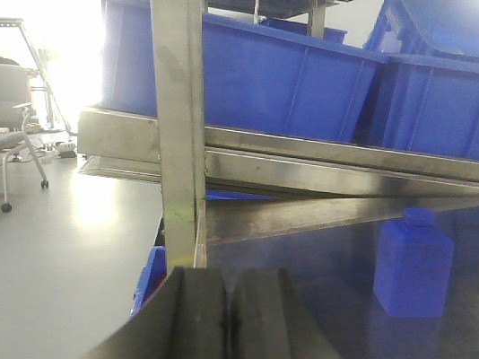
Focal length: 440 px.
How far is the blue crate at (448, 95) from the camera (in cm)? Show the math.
Real size ≈ 14.6 cm
Edges: (440, 154), (453, 60)
Apparent size = √((453 - 440)² + (154 - 60)²) = 95 px
Depth = focal length · real size / apparent size = 440 · 14.6 / 95 = 67.6 cm
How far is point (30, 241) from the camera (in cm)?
228.1
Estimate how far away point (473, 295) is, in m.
0.404
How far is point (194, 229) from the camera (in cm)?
66.0
